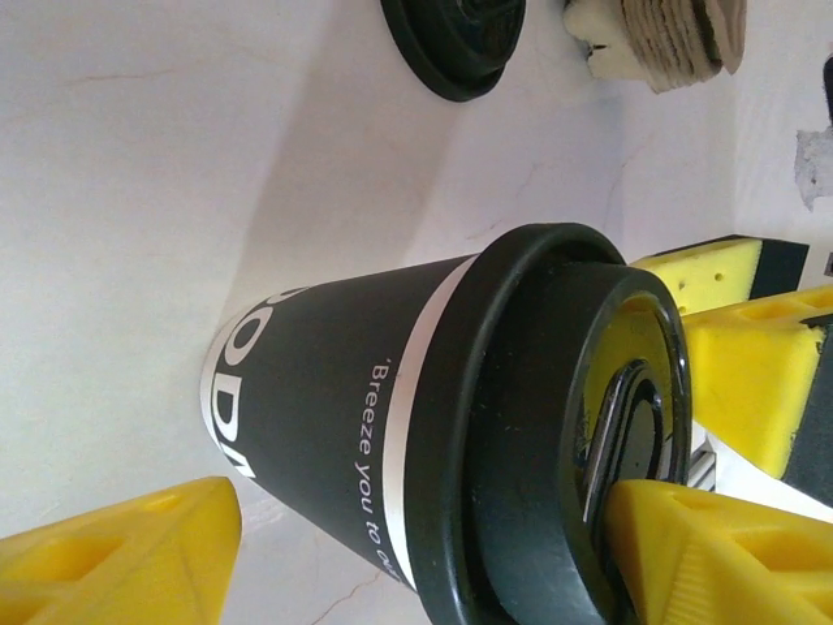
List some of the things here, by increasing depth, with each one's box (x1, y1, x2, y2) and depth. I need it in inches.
1. black plastic lid: [403, 224, 691, 625]; 2.9 in
2. black paper coffee cup: [200, 224, 690, 625]; 3.4 in
3. yellow black sponge: [683, 286, 833, 504]; 4.2 in
4. yellow black sponge: [633, 236, 808, 315]; 7.3 in
5. black plastic lid: [381, 0, 526, 102]; 8.6 in
6. corrugated cardboard piece: [565, 0, 747, 92]; 11.6 in

